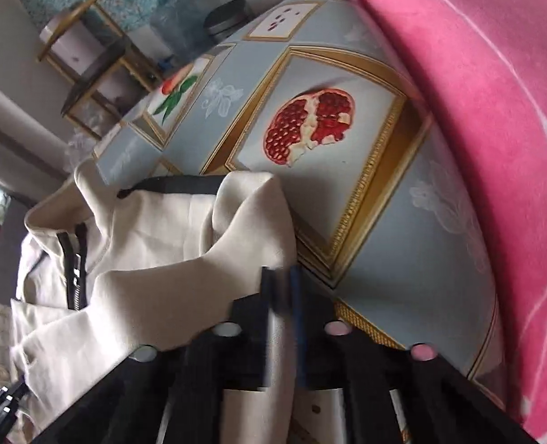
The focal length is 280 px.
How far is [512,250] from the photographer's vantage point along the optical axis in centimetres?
10.6

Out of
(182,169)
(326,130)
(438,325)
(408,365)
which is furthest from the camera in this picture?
(182,169)

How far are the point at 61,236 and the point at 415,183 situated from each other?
0.303 meters

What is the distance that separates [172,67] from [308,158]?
1.725 meters

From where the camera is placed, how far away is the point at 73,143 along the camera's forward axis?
1196 millimetres

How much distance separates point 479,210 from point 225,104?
7.67 inches

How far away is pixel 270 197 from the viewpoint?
0.139 metres

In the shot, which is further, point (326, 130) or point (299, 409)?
point (326, 130)

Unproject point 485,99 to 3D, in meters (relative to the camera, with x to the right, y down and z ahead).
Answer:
(0.125, -0.071, 0.115)

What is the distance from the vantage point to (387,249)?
0.386 feet

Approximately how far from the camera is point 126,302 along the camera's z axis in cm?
12.6

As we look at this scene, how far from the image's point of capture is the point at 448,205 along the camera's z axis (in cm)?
11.5

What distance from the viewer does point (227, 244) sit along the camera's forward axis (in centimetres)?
14.1

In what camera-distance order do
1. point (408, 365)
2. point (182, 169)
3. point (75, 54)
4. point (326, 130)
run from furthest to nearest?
1. point (75, 54)
2. point (182, 169)
3. point (326, 130)
4. point (408, 365)

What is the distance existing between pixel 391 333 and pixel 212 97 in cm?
21.4

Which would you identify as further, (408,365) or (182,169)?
(182,169)

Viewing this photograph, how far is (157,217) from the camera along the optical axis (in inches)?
7.52

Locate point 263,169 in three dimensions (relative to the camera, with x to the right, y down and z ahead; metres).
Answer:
(-0.006, -0.031, 0.160)

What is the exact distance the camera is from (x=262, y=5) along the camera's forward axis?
1265mm

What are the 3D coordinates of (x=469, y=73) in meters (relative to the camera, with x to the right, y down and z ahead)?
(0.123, -0.093, 0.123)

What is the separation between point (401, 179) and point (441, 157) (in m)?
0.030

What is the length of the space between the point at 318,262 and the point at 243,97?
13.7 centimetres

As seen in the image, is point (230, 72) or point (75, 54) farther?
point (75, 54)
